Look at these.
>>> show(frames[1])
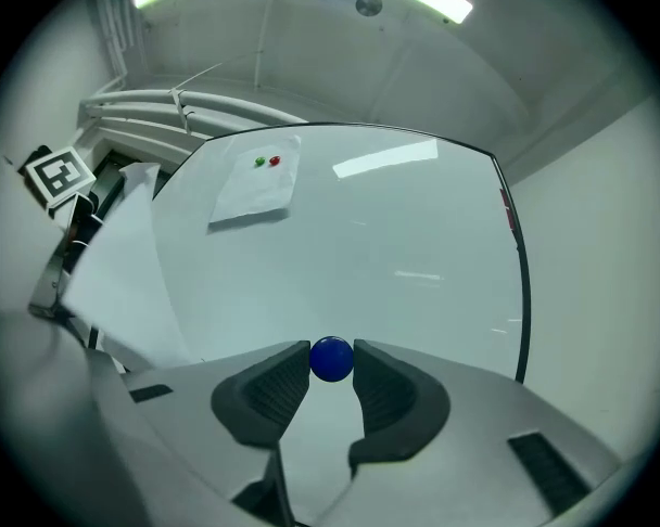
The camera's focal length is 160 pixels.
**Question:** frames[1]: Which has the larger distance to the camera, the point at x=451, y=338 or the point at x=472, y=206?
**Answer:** The point at x=472, y=206

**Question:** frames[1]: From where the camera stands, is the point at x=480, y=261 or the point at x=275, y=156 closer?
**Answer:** The point at x=480, y=261

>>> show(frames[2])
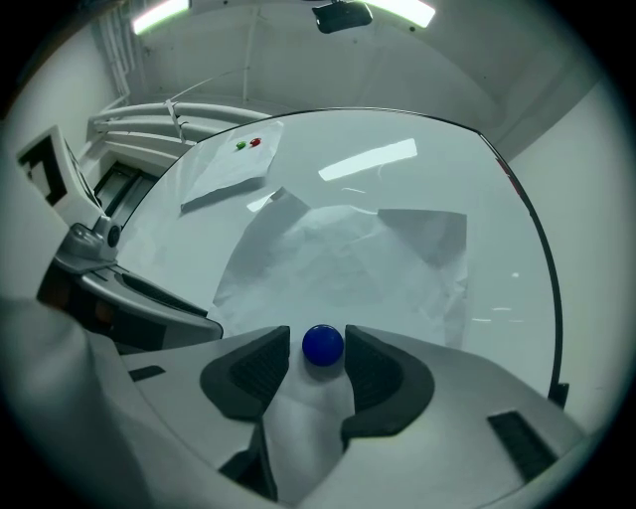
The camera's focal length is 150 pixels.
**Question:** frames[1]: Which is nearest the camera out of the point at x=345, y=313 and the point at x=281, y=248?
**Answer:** The point at x=345, y=313

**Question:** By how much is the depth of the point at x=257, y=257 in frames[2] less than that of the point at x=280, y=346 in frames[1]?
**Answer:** 58 millimeters

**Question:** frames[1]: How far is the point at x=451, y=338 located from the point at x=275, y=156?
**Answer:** ~519 millimeters

